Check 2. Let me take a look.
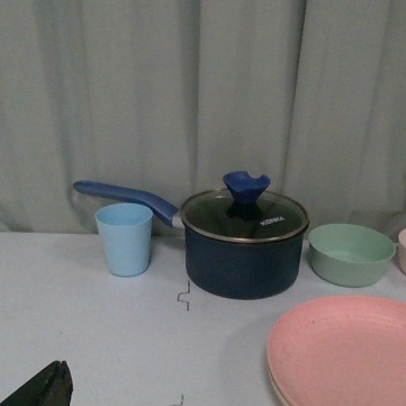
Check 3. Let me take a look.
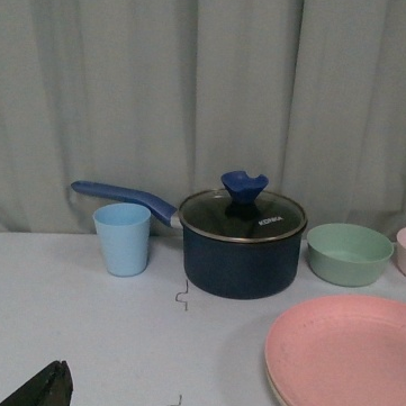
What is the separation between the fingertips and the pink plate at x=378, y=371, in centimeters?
The pink plate at x=378, y=371 is located 40.1 cm from the end effector's fingertips.
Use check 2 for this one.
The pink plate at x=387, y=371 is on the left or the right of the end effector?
To center on the pink plate at x=387, y=371, the arm must translate right.
